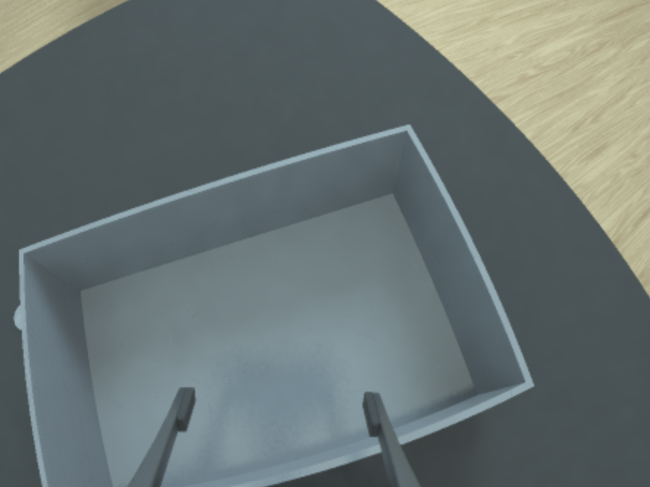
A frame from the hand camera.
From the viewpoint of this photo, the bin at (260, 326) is 26.9 centimeters away.
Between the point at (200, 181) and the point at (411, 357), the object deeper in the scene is the point at (200, 181).
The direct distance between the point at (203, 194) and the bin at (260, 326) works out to 9.3 centimeters.
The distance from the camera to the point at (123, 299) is 27.5 centimeters.
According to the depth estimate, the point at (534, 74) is 131.9 centimeters from the camera.
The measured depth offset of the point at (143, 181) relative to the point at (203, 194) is 8.9 centimeters.
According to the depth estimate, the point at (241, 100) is 34.9 centimeters from the camera.
